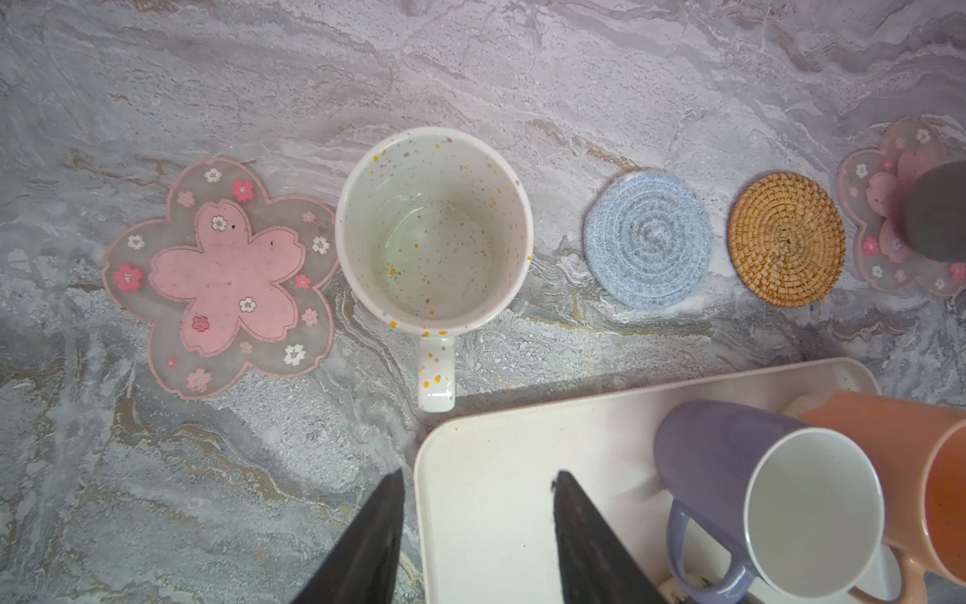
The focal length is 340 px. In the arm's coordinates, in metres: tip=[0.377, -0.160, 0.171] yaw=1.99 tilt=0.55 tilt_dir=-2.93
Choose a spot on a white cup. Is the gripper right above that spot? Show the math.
White cup: at (434, 221)
Going straight down, the gripper lands at: (449, 386)
Error right in the image ≈ -0.011 m
Error up in the image ≈ 0.110 m
Image right, in the arm's axes = (cos(yaw), sin(yaw)) = (cos(1.99), sin(1.99)) = (-0.407, 0.913)
Image up, in the arm's axes = (-sin(yaw), cos(yaw)) = (-0.913, -0.407)
Move = error right × image right + error up × image up = -0.011 × (-0.407, 0.913) + 0.110 × (-0.913, -0.407) = (-0.096, -0.055) m
Goal = tip + move = (0.377, -0.160) + (-0.096, -0.055) = (0.281, -0.215) m
Distance to move = √((-0.096)² + (-0.055)²) = 0.111 m
Lined up (within 0.02 m)? 0.111 ≥ 0.02, so no
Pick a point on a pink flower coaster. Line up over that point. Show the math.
Pink flower coaster: at (219, 273)
Going straight down, the gripper lands at: (449, 386)
Error right in the image ≈ -0.159 m
Error up in the image ≈ 0.078 m
Image right, in the arm's axes = (cos(yaw), sin(yaw)) = (cos(1.99), sin(1.99)) = (-0.407, 0.913)
Image up, in the arm's axes = (-sin(yaw), cos(yaw)) = (-0.913, -0.407)
Move = error right × image right + error up × image up = -0.159 × (-0.407, 0.913) + 0.078 × (-0.913, -0.407) = (-0.007, -0.177) m
Goal = tip + move = (0.377, -0.160) + (-0.007, -0.177) = (0.370, -0.337) m
Distance to move = √((-0.007)² + (-0.177)²) = 0.177 m
Lined up before the move (within 0.02 m)? 0.177 ≥ 0.02, so no
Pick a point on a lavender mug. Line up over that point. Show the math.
Lavender mug: at (773, 481)
Going straight down, the gripper lands at: (449, 386)
Error right in the image ≈ 0.233 m
Error up in the image ≈ -0.065 m
Image right, in the arm's axes = (cos(yaw), sin(yaw)) = (cos(1.99), sin(1.99)) = (-0.407, 0.913)
Image up, in the arm's axes = (-sin(yaw), cos(yaw)) = (-0.913, -0.407)
Move = error right × image right + error up × image up = 0.233 × (-0.407, 0.913) + (-0.065) × (-0.913, -0.407) = (-0.035, 0.239) m
Goal = tip + move = (0.377, -0.160) + (-0.035, 0.239) = (0.342, 0.079) m
Distance to move = √((-0.035)² + 0.239²) = 0.242 m
Lined up before the move (within 0.02 m)? 0.242 ≥ 0.02, so no
